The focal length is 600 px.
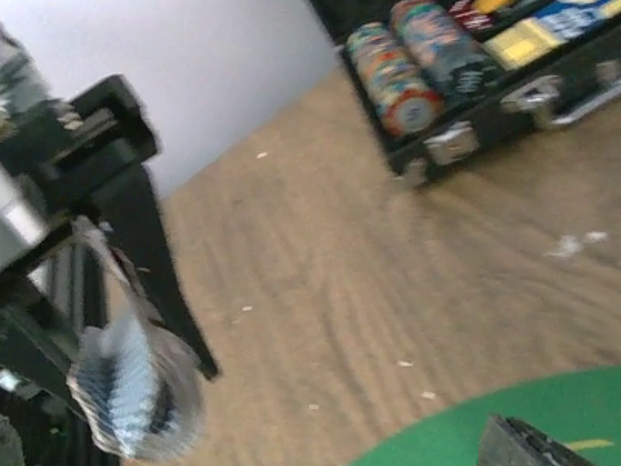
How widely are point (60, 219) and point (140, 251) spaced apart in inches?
1.07

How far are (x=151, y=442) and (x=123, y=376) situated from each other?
2.2 centimetres

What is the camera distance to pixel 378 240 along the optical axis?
438mm

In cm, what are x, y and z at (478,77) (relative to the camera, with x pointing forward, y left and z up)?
(44.0, -11.8, 11.0)

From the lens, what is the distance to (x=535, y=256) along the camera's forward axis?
1.196 ft

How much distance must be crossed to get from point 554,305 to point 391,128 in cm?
18.2

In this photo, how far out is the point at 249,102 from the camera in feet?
2.27

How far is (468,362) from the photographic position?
342 millimetres

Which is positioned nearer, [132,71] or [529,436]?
[529,436]

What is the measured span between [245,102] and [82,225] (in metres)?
0.53

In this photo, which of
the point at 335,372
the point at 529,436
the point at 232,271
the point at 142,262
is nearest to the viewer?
the point at 529,436

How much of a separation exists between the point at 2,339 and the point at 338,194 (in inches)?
13.69

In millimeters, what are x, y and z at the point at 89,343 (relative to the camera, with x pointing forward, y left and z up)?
(189, 72, -36)

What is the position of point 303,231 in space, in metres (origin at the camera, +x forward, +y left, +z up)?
(0.488, 0.007, 0.001)

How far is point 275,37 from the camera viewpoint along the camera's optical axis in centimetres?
65.9

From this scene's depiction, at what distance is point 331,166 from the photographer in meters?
0.53

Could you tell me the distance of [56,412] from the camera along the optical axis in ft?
1.57

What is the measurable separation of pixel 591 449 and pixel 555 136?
8.37 inches

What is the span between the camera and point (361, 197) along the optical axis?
18.78 inches

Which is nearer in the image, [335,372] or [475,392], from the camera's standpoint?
[475,392]

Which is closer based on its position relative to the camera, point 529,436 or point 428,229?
point 529,436

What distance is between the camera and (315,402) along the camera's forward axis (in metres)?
0.38

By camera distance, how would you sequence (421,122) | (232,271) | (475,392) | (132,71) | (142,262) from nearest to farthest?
(142,262), (475,392), (421,122), (232,271), (132,71)
